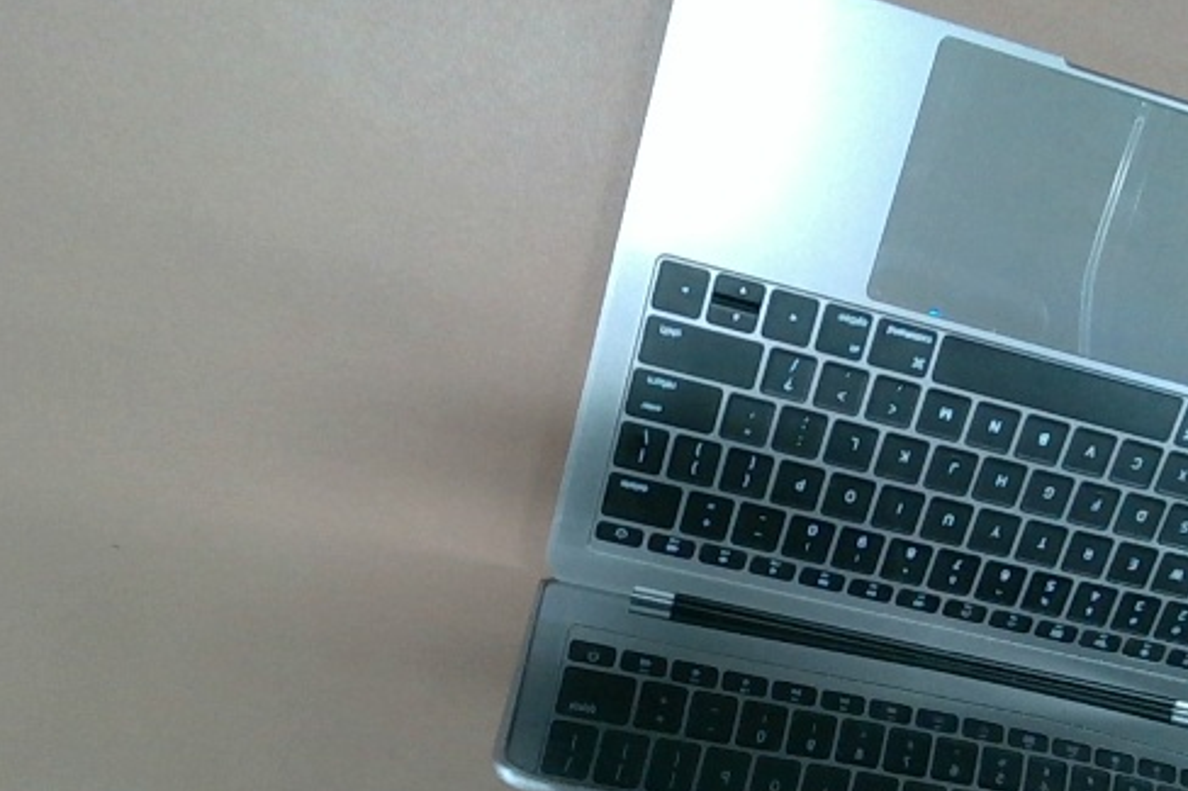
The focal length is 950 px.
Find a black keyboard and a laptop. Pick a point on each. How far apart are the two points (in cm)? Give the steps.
Black keyboard: pixel (814, 444), depth ≈ 32.9 cm
Laptop: pixel (1013, 388), depth ≈ 32.8 cm
Difference in the image plane ≈ 7.2 cm
Depth difference = 32.9 − 32.8 = 0.1 cm
Total distance = √(difference in the image plane² + depth difference²) = √(7.2² + 0.1²) = 7.2 cm
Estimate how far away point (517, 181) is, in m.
0.304
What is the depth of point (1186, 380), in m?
0.332
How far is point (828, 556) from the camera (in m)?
0.341
